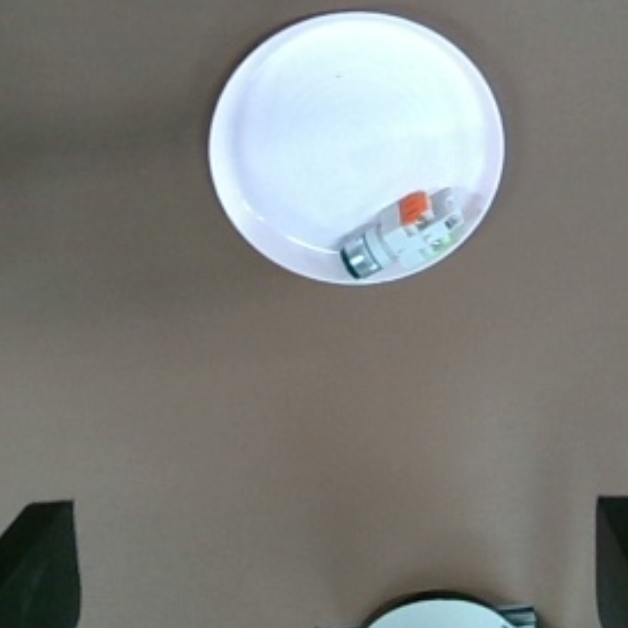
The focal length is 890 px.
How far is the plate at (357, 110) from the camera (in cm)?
56.1
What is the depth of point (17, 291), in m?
0.605
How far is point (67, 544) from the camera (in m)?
0.145
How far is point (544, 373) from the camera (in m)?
0.656
